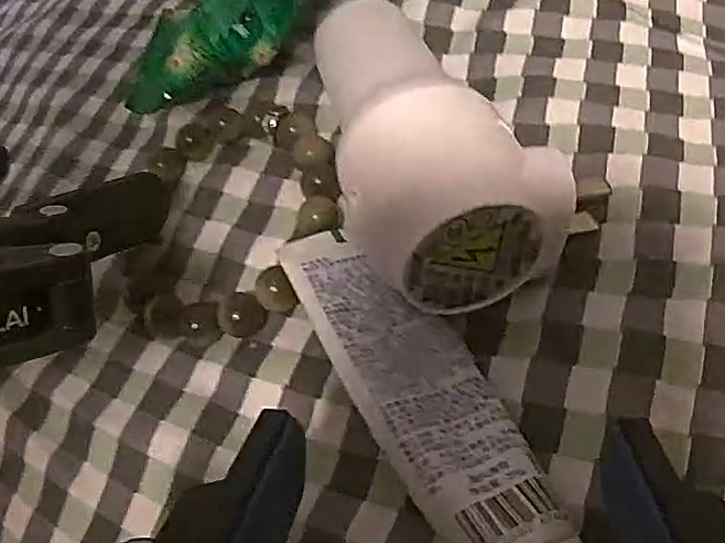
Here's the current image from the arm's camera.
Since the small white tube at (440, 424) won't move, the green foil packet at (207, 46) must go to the right in the image to meet it.
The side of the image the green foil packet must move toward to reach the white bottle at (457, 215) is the right.
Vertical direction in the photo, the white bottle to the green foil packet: up.
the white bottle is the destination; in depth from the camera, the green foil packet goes closer
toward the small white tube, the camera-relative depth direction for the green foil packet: closer
